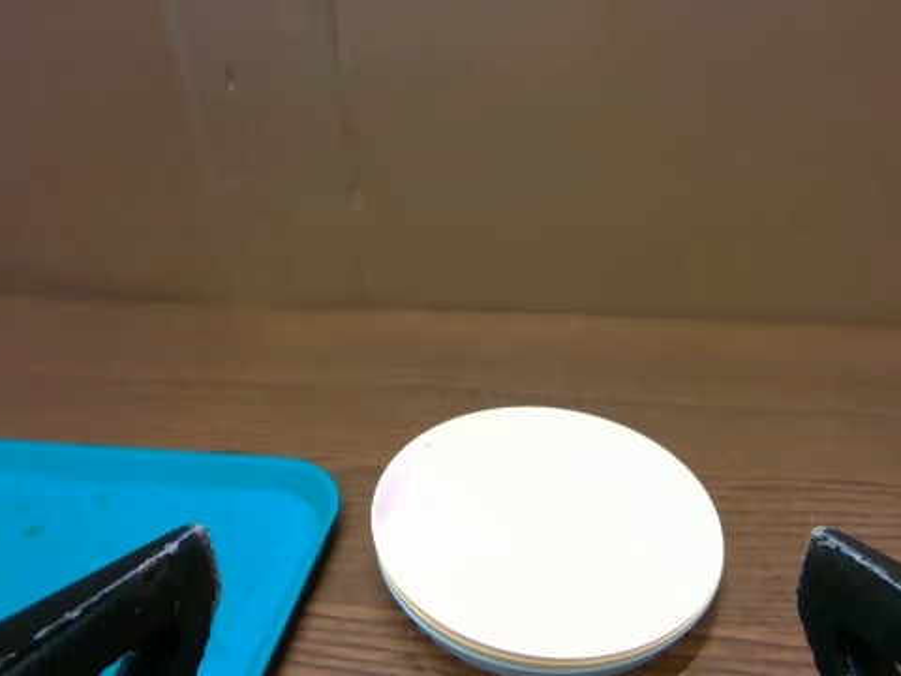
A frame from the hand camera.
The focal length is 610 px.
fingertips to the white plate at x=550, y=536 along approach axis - 7.0 in
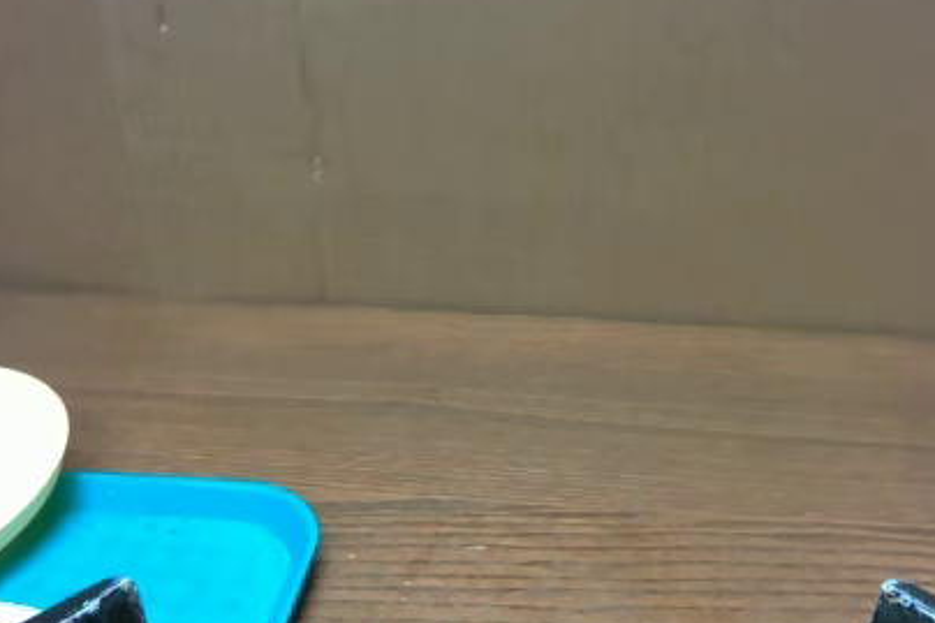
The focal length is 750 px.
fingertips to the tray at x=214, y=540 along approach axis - 8.7 in
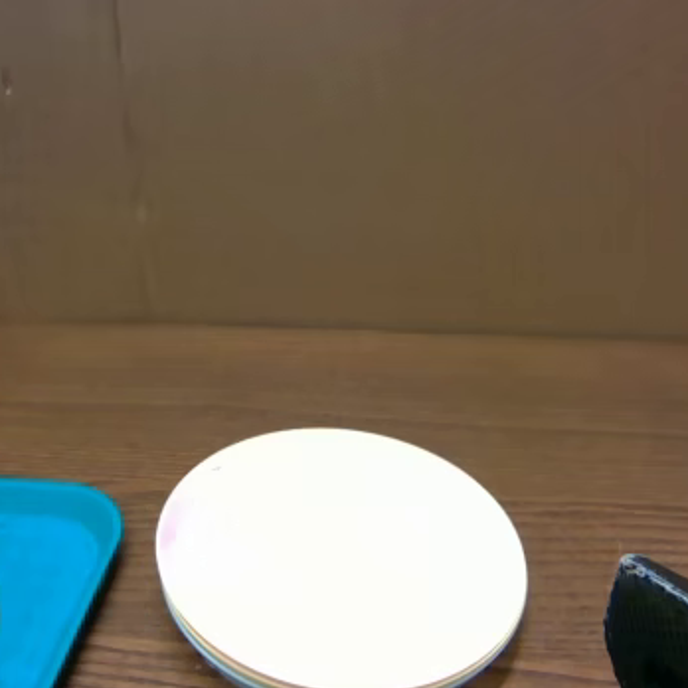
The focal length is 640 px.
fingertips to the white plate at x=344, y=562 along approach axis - 7.0 in
